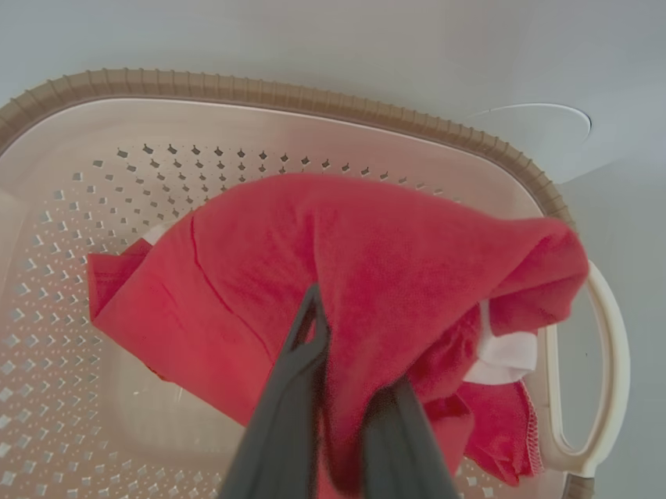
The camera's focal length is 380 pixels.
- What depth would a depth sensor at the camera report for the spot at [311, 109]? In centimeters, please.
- 16.9 centimeters
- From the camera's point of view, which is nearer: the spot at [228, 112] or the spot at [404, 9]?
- the spot at [404, 9]
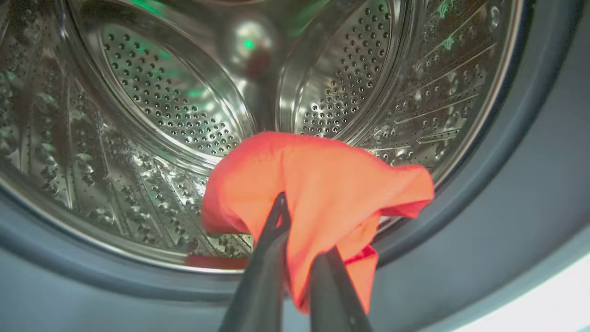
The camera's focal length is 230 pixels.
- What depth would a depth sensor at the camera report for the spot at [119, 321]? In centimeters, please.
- 15.8 centimeters
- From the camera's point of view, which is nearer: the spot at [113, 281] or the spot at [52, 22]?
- the spot at [113, 281]
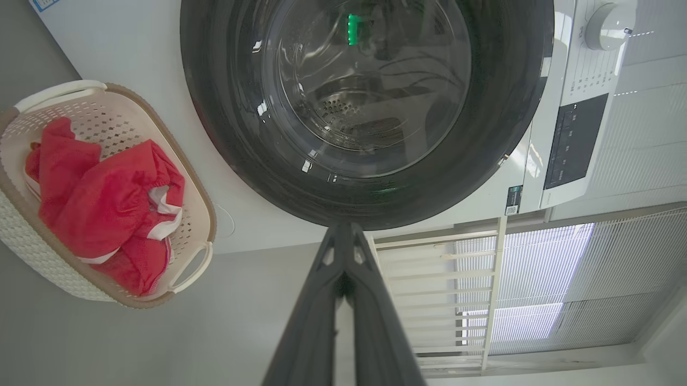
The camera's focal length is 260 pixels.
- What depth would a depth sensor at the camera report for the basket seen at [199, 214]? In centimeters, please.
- 42.2 centimeters
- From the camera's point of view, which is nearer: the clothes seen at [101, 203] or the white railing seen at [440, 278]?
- the clothes
